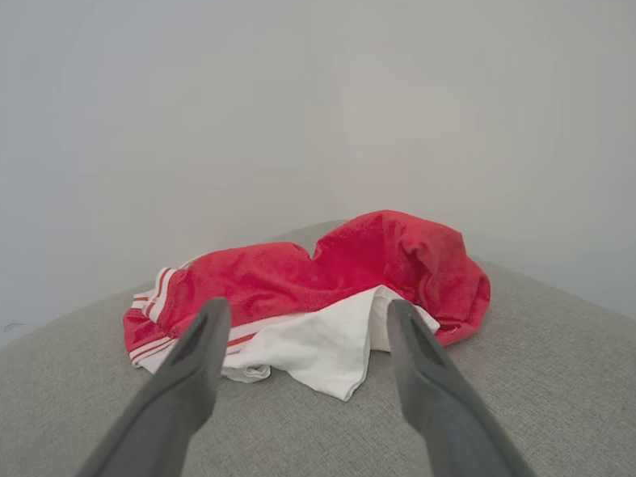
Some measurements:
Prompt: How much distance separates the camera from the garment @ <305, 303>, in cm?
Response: 28.3 cm

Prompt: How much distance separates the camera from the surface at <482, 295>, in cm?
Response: 30.8 cm

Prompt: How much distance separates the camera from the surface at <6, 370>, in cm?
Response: 32.8 cm

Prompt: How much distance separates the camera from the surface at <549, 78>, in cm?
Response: 42.7 cm

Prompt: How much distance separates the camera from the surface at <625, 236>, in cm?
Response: 41.8 cm

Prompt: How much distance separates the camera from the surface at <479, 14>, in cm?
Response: 46.2 cm

